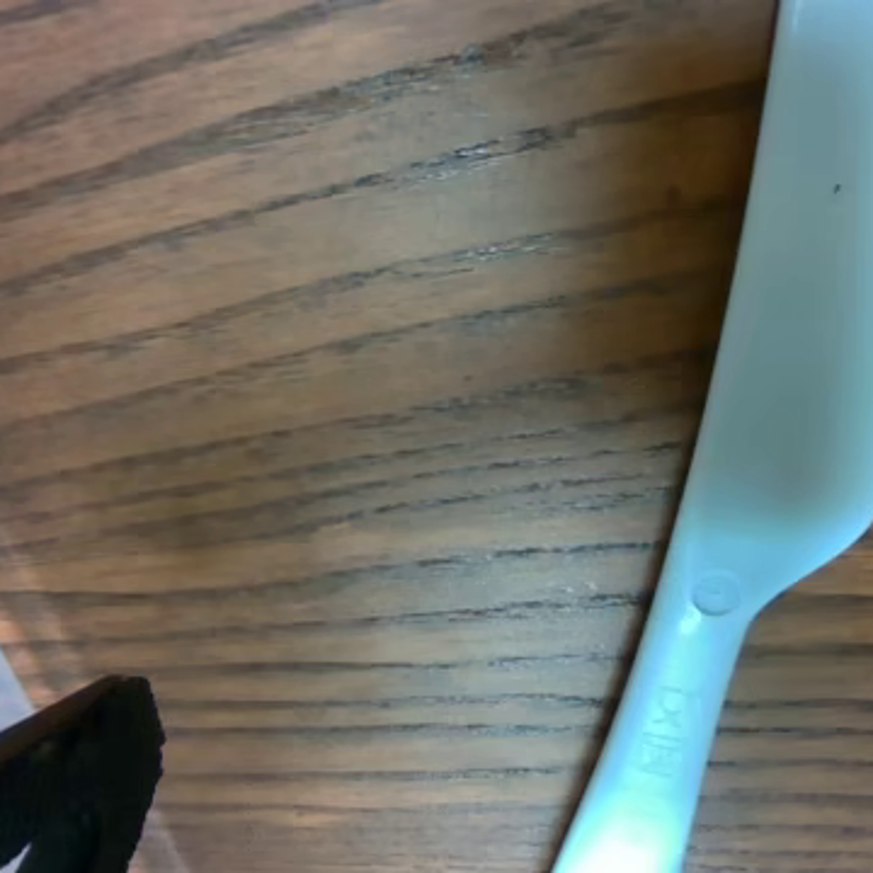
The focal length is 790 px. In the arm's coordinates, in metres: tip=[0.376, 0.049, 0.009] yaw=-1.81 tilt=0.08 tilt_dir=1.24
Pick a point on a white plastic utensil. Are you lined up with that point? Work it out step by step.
White plastic utensil: at (820, 364)
Spot straight below the gripper: (528, 634)
Offset right in the image ~ 0.032 m
Offset up in the image ~ 0.042 m
Image right, in the arm's axes = (cos(yaw), sin(yaw)) = (cos(-1.81), sin(-1.81)) = (-0.237, -0.972)
Image up, in the arm's axes = (-sin(yaw), cos(yaw)) = (0.972, -0.237)
Move = offset right * image right + offset up * image up = 0.032 * (-0.237, -0.972) + 0.042 * (0.972, -0.237) = (0.033, -0.041) m
Target = tip + move = (0.376, 0.049) + (0.033, -0.041) = (0.409, 0.008) m
Length of the move = sqrt(0.033**2 + (-0.041)**2) = 0.053 m
Lined up (within 0.02 m)? 0.053 >= 0.02, so no
